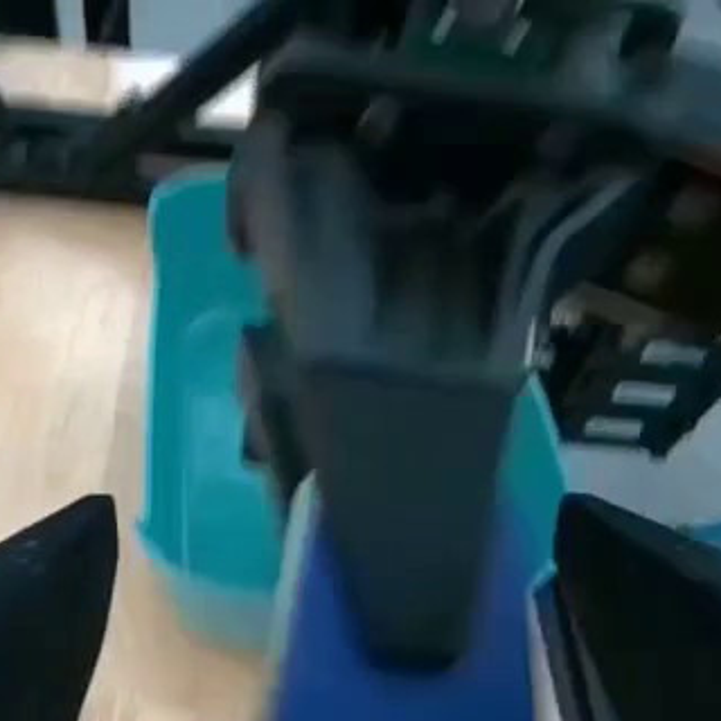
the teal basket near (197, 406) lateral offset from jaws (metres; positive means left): 0.04
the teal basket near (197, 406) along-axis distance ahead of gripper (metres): 0.23
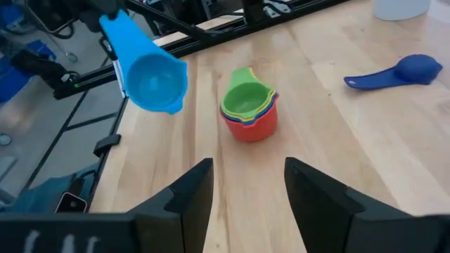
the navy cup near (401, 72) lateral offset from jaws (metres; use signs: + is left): -0.25
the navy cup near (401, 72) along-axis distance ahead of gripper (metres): 0.25
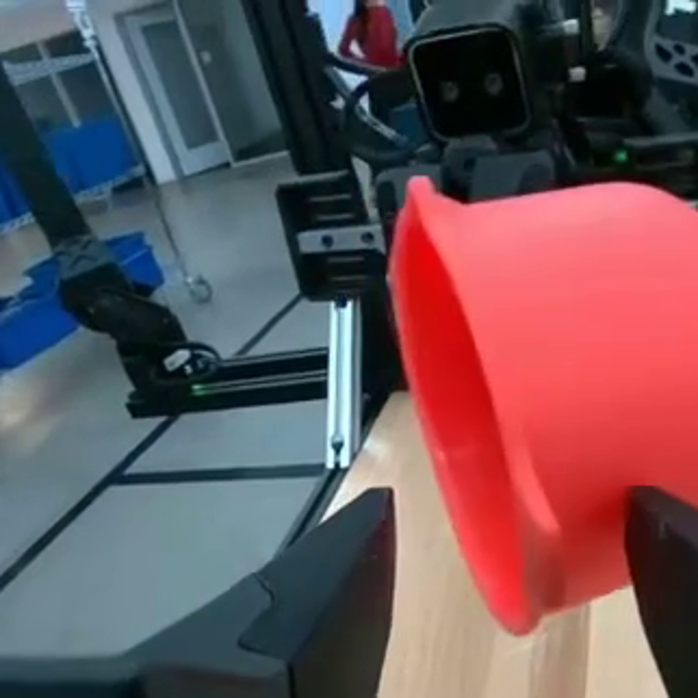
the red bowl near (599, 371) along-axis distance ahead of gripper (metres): 0.01
